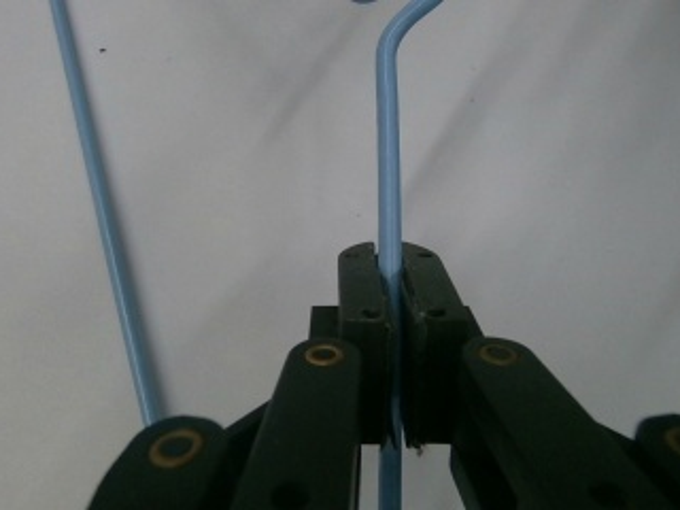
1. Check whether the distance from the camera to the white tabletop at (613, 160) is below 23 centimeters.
Yes.
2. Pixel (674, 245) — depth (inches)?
~5.1 inches.
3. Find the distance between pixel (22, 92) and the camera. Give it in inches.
~6.1 inches.
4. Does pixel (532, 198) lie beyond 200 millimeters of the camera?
No.
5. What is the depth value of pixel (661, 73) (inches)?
~5.6 inches.
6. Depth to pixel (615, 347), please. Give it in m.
~0.125 meters.
